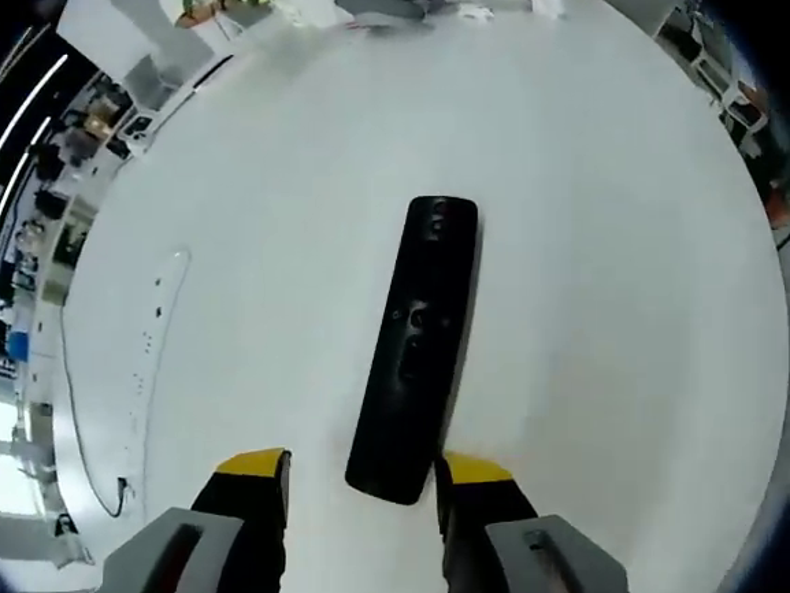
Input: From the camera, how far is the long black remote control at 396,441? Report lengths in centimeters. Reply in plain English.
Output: The distance from the camera to the long black remote control at 396,441 is 11.9 cm.
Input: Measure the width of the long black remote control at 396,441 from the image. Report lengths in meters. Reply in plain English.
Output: The long black remote control at 396,441 is approximately 0.037 m in width.
